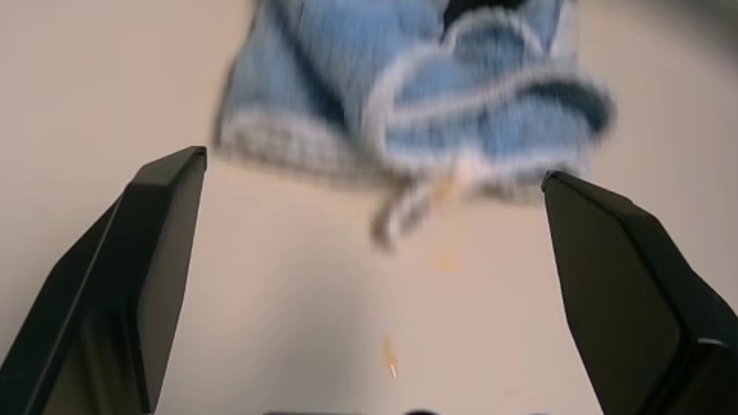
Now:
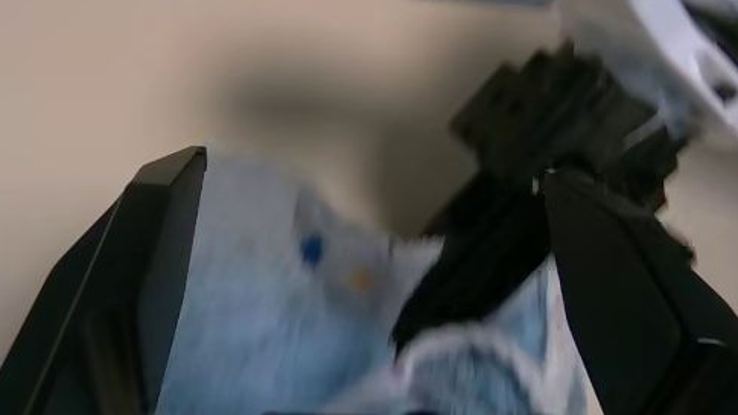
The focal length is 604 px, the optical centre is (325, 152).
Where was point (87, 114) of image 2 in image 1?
out of view
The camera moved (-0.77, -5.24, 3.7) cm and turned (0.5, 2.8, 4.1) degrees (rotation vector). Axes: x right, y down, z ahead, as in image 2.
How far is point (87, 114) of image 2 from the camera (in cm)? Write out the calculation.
In image 1: out of view, so can't triangulate
Depth ≈ 23.3 cm
